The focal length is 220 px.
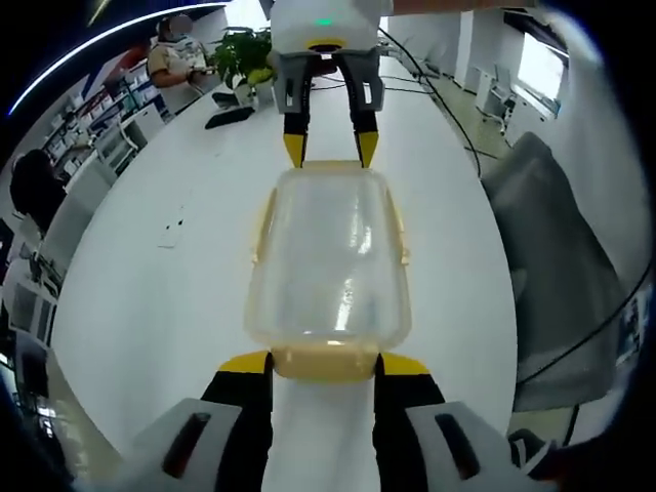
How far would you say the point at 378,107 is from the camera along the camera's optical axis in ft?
0.527

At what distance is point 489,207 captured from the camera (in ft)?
1.017

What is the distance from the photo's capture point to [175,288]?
27.8cm

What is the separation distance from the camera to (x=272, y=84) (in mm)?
517

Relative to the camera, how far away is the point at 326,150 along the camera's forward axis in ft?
1.335

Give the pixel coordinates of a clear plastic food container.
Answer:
[330, 261]

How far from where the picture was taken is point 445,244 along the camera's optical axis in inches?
11.07

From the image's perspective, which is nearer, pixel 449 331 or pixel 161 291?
pixel 449 331

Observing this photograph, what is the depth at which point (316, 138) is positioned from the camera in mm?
433

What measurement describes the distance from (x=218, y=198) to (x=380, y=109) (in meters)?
0.322

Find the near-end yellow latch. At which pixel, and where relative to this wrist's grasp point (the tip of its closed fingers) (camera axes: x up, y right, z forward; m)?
(326, 361), offset (-0.010, 0.004, -0.012)

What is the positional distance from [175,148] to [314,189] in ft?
2.114

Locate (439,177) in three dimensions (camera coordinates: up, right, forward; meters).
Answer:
(0.143, 0.216, 0.350)

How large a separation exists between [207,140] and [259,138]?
194mm

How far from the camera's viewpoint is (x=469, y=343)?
210 mm

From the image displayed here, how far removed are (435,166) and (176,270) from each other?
1.669 feet

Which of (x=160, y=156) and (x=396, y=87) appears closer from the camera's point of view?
(x=160, y=156)

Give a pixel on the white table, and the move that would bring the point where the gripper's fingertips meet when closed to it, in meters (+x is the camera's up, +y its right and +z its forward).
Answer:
[153,309], offset (-0.039, -0.275, 0.137)

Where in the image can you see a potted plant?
[241, 55]

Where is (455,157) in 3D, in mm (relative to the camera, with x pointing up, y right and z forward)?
(215, 293, 385)

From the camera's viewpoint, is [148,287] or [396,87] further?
[396,87]

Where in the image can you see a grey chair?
(554,256)
